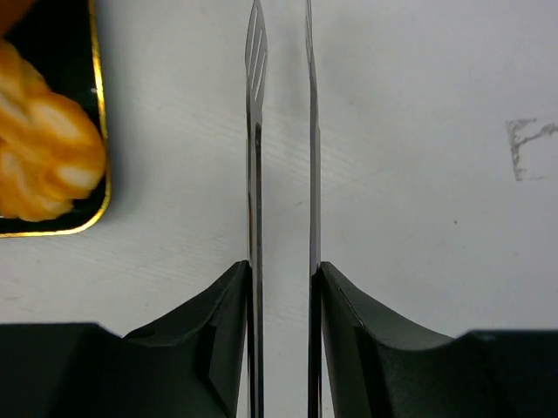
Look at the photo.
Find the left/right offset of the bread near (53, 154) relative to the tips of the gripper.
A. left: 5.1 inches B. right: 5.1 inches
A.
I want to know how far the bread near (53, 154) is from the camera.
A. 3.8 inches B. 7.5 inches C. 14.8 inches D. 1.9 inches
B.
